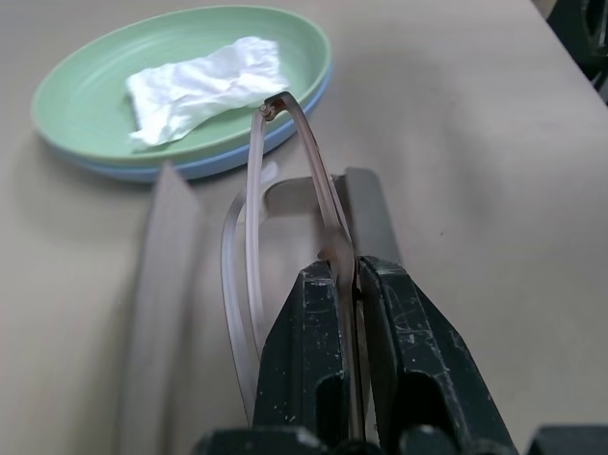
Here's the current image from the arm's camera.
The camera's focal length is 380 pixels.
Question: I need to know which of the spot at (x=399, y=372) and the spot at (x=395, y=127) is farther from the camera.
Answer: spot at (x=395, y=127)

Question: Order the spot at (x=294, y=88) and the spot at (x=311, y=327) by distance to the camera: which is closest?
Answer: spot at (x=311, y=327)

Question: What is the distance between the camera and the spot at (x=430, y=127) (inches)? Leave out the unit.
Answer: 8.8

Question: Report the depth difference of the spot at (x=370, y=42) with respect to the spot at (x=53, y=107). Give it in inches. Leave out the unit.
Answer: 2.3

Question: What's the straight distance from the spot at (x=311, y=327) over to the spot at (x=370, y=42) (inches)? Leave out the unit.
Answer: 10.7

